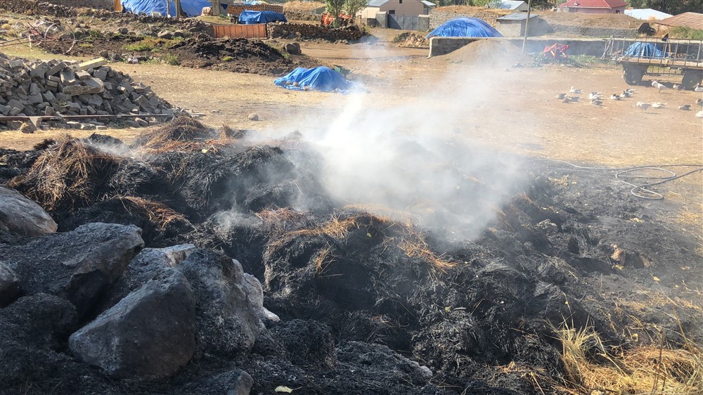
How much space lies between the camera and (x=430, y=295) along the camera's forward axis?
423 cm

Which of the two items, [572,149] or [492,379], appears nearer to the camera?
[492,379]

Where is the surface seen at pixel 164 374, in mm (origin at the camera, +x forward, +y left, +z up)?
(2521, 915, -867)

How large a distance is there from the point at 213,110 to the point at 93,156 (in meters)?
6.22

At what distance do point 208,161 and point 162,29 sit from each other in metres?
22.0

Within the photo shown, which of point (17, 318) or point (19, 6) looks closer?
point (17, 318)

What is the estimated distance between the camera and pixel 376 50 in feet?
92.0

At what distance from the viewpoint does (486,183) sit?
6.60 m

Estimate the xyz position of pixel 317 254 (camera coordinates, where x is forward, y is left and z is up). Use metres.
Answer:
(4.38, 0.29, -0.48)

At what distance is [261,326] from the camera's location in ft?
10.7

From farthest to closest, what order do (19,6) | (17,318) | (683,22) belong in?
(683,22), (19,6), (17,318)

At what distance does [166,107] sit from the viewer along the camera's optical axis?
1059 cm

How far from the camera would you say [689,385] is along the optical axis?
3.25 m

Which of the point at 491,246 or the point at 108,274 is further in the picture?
the point at 491,246

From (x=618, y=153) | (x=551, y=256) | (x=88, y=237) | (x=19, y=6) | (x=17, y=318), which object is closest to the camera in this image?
(x=17, y=318)

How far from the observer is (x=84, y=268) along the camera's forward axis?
2.91 meters

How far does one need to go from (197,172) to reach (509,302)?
3296 millimetres

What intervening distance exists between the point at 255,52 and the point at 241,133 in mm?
13311

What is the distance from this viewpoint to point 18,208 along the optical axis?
3.86 metres

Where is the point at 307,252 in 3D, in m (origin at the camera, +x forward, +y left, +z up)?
(4.41, 0.38, -0.47)

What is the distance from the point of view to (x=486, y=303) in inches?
163

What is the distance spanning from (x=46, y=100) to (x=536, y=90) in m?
13.0

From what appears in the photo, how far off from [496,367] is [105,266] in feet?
8.94
